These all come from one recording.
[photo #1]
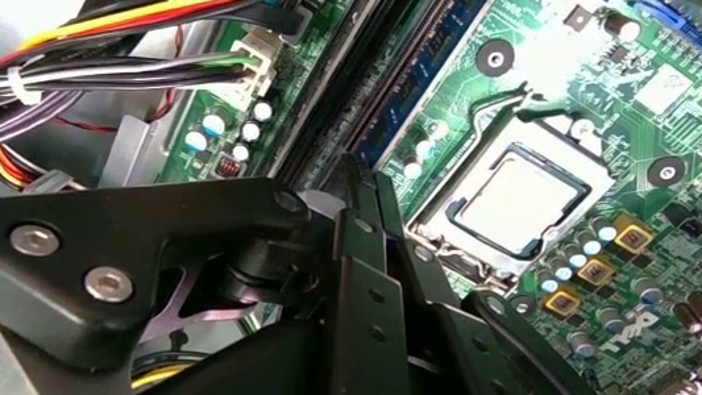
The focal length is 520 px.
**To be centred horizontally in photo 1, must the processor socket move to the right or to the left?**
left

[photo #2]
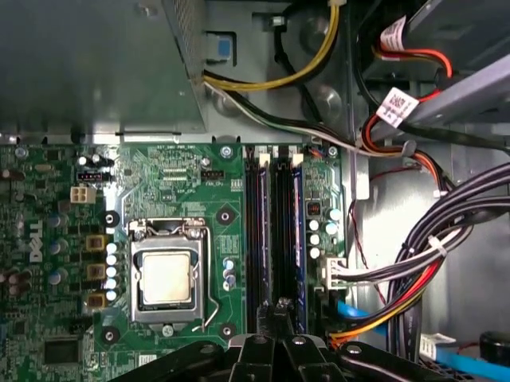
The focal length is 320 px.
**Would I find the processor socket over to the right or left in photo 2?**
left

